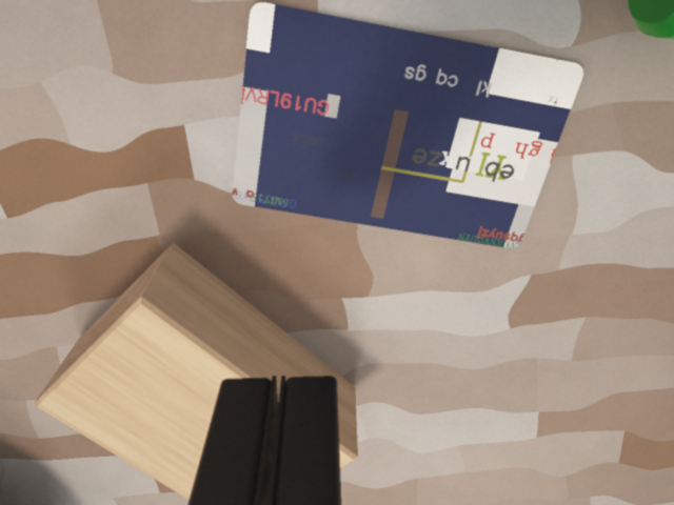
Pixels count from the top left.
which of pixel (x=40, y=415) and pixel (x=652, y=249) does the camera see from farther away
pixel (x=40, y=415)
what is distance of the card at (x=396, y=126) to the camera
14.9 cm
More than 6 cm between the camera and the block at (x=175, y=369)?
yep
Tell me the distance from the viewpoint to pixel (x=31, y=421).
20.0 cm
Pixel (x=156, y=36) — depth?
14.0 cm
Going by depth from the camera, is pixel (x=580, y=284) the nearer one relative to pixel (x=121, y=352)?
nope
